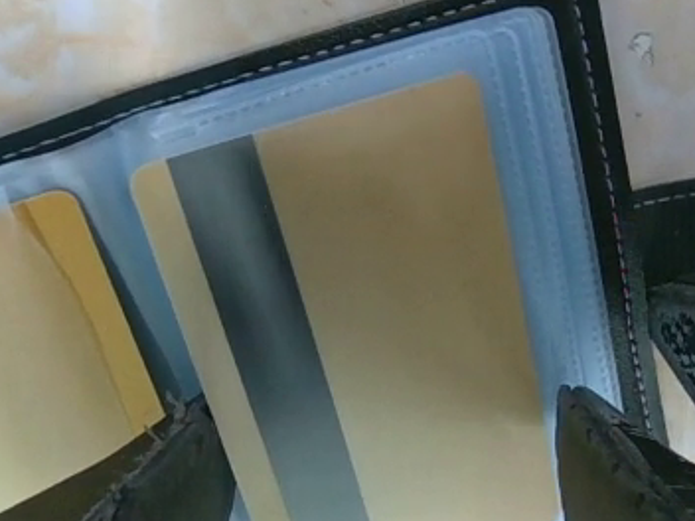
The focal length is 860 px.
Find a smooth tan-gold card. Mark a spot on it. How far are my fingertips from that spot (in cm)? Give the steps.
Where the fingertips would meet: pixel (390, 411), depth ≈ 14.9 cm
Smooth tan-gold card: pixel (326, 220), depth ≈ 13.3 cm
Forward = object depth − fingertip depth = 13.3 − 14.9 = -1.6 cm
Right of the fingertips ≈ -1.0 cm
Down from the fingertips ≈ -3.2 cm
Distance = √(forward² + right² + down²) = √((-1.6)² + (-1.0)² + (-3.2)²) = 3.7 cm
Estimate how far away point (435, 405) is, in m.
0.147
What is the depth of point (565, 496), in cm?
14.8
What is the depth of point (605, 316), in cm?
15.4
